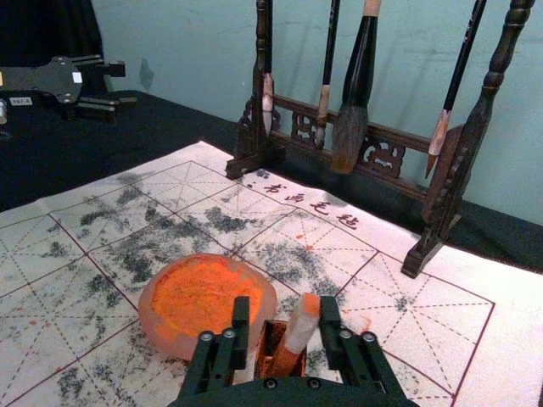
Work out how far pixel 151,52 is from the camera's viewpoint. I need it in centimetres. 74.2 cm
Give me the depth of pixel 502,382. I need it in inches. 8.4 in
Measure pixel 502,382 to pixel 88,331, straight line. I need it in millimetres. 287 mm
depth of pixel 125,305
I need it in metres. 0.266 m
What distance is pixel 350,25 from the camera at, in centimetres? 42.7 cm
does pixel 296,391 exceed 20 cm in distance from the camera no
